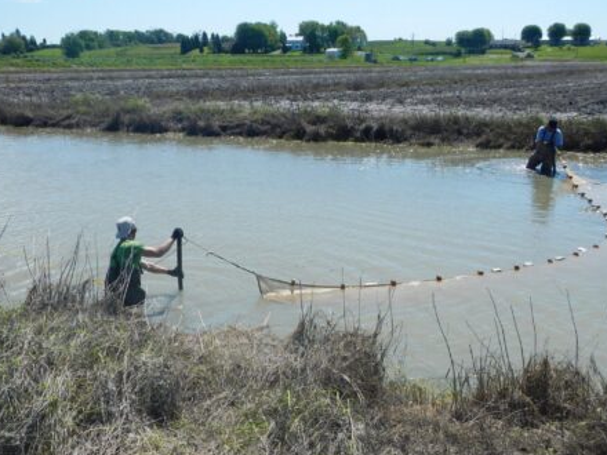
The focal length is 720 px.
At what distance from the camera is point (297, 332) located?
19.1ft

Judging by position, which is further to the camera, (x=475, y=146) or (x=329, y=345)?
(x=475, y=146)

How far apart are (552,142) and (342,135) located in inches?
330

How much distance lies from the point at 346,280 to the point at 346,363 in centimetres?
461

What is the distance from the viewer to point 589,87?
44907 millimetres

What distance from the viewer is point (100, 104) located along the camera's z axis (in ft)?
93.9

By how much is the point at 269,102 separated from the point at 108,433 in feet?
105

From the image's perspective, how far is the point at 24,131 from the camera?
26.7m

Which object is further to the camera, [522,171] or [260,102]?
[260,102]

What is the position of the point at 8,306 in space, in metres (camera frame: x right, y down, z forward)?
(-3.28, 0.88, 7.93)

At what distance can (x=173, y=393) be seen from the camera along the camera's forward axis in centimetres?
447

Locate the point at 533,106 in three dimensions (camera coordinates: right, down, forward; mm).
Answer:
(10594, -5562, 33269)

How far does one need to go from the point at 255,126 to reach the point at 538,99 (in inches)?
714

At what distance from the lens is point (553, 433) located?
470cm

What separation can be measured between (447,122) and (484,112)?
772 centimetres

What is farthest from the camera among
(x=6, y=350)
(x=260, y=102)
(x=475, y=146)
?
(x=260, y=102)

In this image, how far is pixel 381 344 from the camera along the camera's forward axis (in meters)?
5.52

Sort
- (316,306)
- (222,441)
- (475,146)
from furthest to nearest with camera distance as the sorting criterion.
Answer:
1. (475,146)
2. (316,306)
3. (222,441)

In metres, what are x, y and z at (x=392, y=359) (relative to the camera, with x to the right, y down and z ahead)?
(0.87, 1.29, 6.99)

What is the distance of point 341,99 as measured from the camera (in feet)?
120

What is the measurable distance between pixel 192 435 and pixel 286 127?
21.0m

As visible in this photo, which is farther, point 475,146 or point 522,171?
point 475,146

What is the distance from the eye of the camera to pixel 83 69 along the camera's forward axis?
2886 inches
